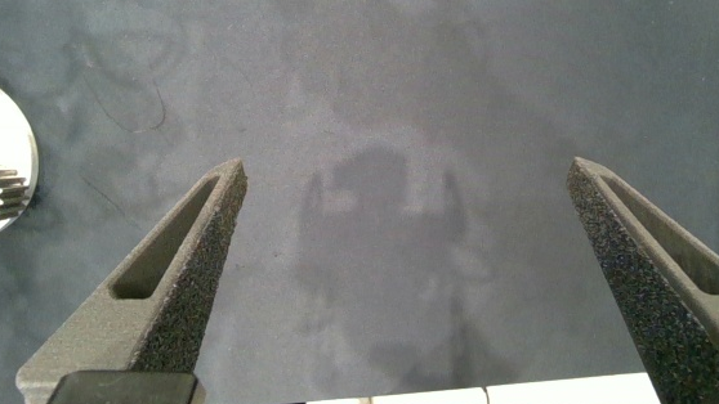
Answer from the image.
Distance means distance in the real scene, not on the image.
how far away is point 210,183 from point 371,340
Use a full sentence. The distance separating point 371,340 and point 210,183 is roughly 27.5 centimeters.
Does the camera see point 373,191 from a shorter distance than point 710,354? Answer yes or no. No
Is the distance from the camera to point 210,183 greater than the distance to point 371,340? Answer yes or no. No
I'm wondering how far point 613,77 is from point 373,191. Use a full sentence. Going straight from point 373,191 to point 613,77 covers 21.5 centimeters.
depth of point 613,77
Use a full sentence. In this image, the depth of point 613,77 is roughly 32.9 centimeters.
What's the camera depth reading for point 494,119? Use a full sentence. Seen from the camera, point 494,119 lies at a depth of 33.2 centimeters.
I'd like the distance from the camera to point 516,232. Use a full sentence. Point 516,232 appears at a camera distance of 34.4 centimeters.
